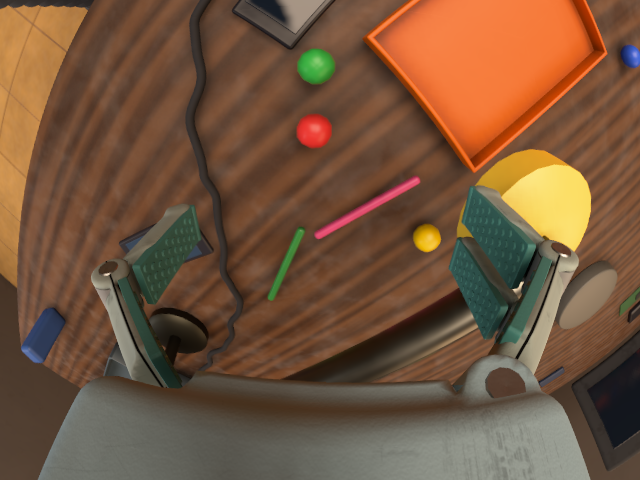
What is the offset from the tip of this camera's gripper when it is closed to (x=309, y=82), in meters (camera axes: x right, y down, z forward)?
(-0.013, -0.135, 0.114)

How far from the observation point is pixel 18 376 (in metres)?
1.126

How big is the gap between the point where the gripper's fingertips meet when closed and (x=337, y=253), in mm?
253

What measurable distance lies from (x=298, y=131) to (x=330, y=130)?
1.18 inches

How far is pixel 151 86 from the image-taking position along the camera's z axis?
0.816ft

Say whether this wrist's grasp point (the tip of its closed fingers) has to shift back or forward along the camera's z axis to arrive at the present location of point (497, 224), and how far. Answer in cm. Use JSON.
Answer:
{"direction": "back", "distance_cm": 3.6}

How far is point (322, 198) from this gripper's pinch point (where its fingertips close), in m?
0.209

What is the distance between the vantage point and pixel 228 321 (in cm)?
44.3

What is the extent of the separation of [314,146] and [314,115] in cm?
3.0

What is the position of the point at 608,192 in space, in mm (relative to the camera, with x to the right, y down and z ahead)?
(488, -80, 334)

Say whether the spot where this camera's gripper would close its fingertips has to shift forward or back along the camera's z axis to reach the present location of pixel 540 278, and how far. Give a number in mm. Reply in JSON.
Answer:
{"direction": "back", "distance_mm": 68}

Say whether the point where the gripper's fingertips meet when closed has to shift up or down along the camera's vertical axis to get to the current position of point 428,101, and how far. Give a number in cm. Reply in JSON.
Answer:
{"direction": "up", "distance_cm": 12.2}

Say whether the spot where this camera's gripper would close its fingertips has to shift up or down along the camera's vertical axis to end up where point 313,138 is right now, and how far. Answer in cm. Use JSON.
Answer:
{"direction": "up", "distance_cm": 8.6}

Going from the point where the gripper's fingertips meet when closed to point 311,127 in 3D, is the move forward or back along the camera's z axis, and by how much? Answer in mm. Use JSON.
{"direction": "forward", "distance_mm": 128}

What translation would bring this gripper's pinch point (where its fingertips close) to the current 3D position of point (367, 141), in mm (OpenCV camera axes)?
(46, -96, 168)

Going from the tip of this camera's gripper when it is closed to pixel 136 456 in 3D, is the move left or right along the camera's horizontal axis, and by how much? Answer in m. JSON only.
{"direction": "left", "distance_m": 0.027}

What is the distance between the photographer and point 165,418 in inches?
1.24

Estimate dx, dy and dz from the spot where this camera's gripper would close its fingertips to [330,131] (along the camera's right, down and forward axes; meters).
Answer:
(0.006, -0.095, 0.138)

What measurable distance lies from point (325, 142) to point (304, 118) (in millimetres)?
30

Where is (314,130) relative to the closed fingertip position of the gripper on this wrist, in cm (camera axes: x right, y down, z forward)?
(-0.9, -9.2, 12.8)
